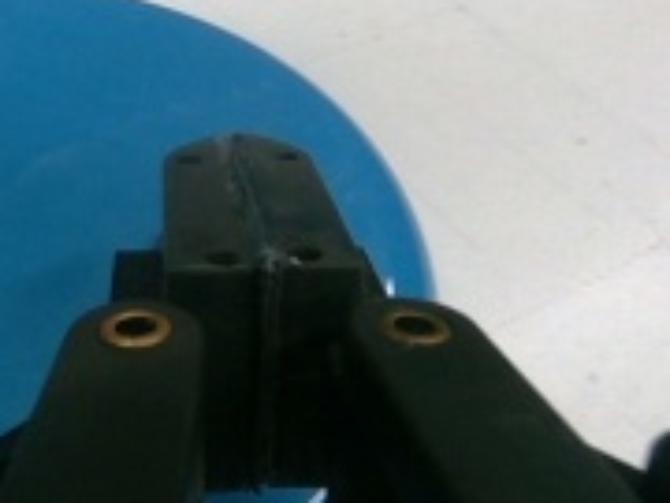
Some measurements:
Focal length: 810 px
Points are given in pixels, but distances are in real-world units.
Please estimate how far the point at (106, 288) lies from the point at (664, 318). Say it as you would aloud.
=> eleven centimetres
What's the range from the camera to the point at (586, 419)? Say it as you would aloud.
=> fifteen centimetres
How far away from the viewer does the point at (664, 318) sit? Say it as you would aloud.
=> seventeen centimetres
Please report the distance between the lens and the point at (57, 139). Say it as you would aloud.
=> thirteen centimetres
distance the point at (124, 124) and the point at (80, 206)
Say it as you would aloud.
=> two centimetres
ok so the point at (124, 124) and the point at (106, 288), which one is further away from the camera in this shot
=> the point at (124, 124)
